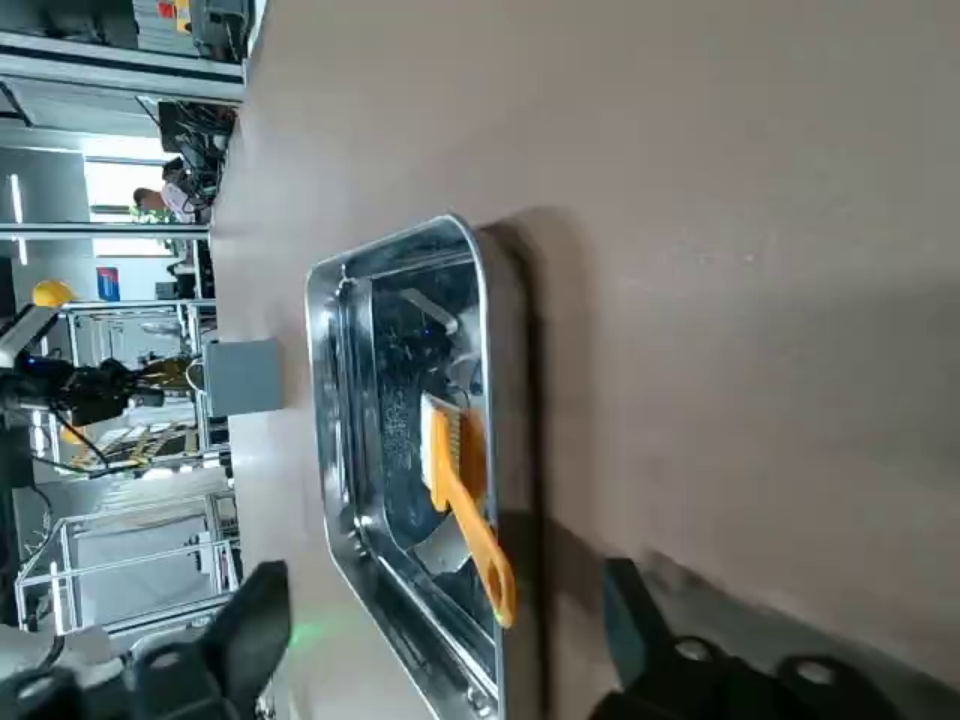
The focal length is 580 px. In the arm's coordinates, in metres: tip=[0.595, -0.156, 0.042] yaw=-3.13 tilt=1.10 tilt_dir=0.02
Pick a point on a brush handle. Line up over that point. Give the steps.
Brush handle: pixel (476, 524)
Where the gripper would land: (586, 532)
Error right in the picture ≈ -0.028 m
Error up in the picture ≈ -0.003 m
Picture right, in the arm's axes = (cos(yaw), sin(yaw)) = (cos(-3.13), sin(-3.13)) = (-1.000, -0.012)
Picture up, in the arm's axes = (-sin(yaw), cos(yaw)) = (0.012, -1.000)
Move = error right * picture right + error up * picture up = -0.028 * (-1.000, -0.012) + (-0.003) * (0.012, -1.000) = (0.028, 0.003) m
Target = tip + move = (0.595, -0.156) + (0.028, 0.003) = (0.623, -0.153) m
Distance to move = sqrt(0.028^2 + 0.003^2) = 0.028 m
Lined up before the move (within 0.02 m)? 0.028 >= 0.02, so no
